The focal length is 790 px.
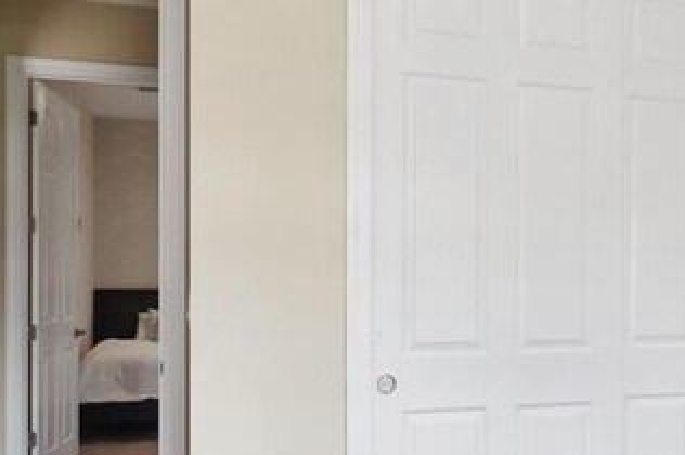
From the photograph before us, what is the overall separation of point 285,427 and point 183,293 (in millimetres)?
769

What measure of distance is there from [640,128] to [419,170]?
807mm

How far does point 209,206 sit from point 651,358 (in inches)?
60.3

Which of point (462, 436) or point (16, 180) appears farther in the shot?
point (16, 180)

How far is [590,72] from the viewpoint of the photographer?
258 cm

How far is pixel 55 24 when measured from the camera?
14.3 ft

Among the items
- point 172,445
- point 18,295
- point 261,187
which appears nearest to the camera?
point 261,187

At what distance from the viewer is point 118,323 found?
7565 millimetres

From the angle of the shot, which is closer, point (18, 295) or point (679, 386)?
point (679, 386)

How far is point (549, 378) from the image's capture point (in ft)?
8.17

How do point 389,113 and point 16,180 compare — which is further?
point 16,180

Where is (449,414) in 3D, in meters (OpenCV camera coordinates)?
(0.34, 0.59, 2.42)

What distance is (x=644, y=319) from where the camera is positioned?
2.58m

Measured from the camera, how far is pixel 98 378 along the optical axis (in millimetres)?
6252

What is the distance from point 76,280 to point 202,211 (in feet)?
11.7

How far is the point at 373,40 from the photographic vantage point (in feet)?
8.05

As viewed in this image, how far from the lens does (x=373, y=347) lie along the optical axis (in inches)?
93.4

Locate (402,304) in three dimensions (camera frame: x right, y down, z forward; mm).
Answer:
(186, 237, 2414)

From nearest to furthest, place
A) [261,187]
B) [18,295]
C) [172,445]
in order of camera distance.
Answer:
1. [261,187]
2. [172,445]
3. [18,295]

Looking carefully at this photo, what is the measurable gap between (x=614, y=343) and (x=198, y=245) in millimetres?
1369

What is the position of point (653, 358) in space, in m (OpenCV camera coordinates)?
(1.07, 0.45, 2.58)

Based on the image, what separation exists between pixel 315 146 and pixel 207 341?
2.09 feet

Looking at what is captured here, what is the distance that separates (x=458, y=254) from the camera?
2.46m
